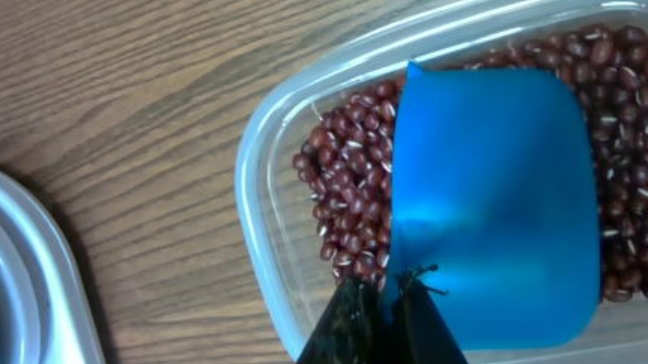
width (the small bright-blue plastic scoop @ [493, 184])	4.9 centimetres
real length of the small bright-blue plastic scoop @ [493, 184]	7.1 centimetres
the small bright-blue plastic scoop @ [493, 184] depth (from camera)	11.2 centimetres
